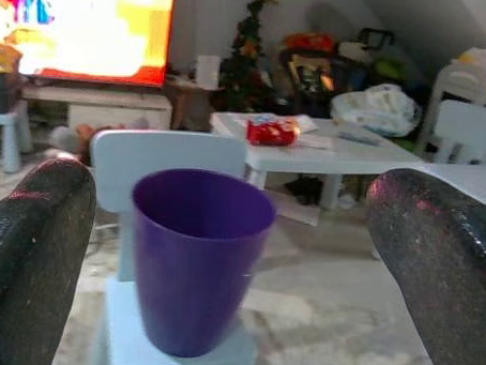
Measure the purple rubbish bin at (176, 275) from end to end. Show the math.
True size ≈ 35.8 cm
Opposite edges: (151, 341), (216, 173)
Apparent size = √((216 − 151)² + (341 − 173)²) = 180 px
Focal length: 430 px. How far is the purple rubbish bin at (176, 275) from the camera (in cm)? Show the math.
Distance = focal length × true size / apparent size = 430 × 35.8 / 180 = 85.5 cm
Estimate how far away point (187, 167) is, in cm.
100.8
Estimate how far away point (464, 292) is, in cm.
6.8
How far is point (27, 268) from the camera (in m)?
0.064
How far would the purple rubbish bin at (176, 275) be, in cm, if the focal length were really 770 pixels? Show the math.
Distance = focal length × true size / apparent size = 770 × 35.8 / 180 = 153.1 cm
